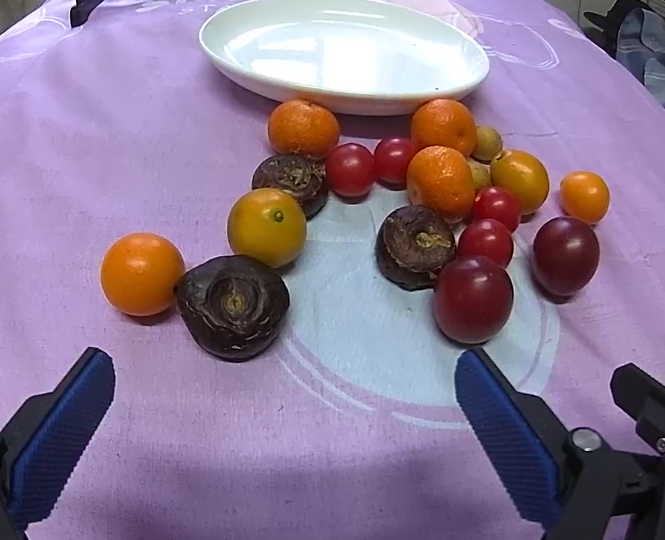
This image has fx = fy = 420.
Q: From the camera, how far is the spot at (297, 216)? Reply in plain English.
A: I'd say 7.2 in.
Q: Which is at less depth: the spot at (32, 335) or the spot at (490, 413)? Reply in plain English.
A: The spot at (490, 413).
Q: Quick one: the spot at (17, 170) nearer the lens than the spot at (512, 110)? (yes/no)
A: yes
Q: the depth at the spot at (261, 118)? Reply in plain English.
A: The spot at (261, 118) sits about 10.9 in away.
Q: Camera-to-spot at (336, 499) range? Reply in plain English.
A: I'd estimate 5.5 in.
